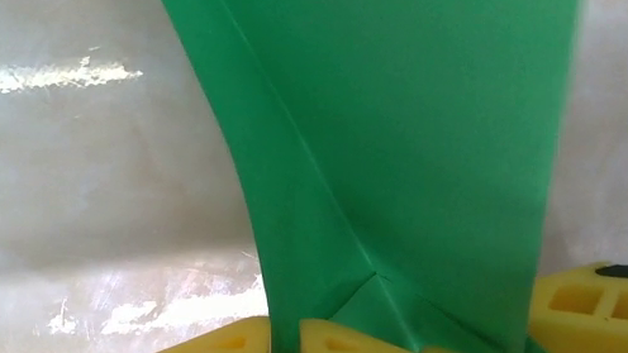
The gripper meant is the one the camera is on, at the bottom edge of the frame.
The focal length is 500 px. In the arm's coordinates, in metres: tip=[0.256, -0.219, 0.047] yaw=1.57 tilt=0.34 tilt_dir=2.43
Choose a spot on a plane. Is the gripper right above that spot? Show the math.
Plane: pixel (395, 80)
Spot straight below the gripper: (270, 299)
Offset right in the image ~ 0.030 m
Offset up in the image ~ 0.047 m
Image right, in the arm's axes = (cos(yaw), sin(yaw)) = (cos(1.57), sin(1.57)) = (0.001, 1.000)
Image up, in the arm's axes = (-sin(yaw), cos(yaw)) = (-1.000, 0.001)
Move = offset right * image right + offset up * image up = 0.030 * (0.001, 1.000) + 0.047 * (-1.000, 0.001) = (-0.047, 0.030) m
Goal = tip + move = (0.256, -0.219) + (-0.047, 0.030) = (0.209, -0.189) m
Distance to move = sqrt((-0.047)**2 + 0.030**2) = 0.056 m
Lined up (within 0.02 m)? 0.056 >= 0.02, so no
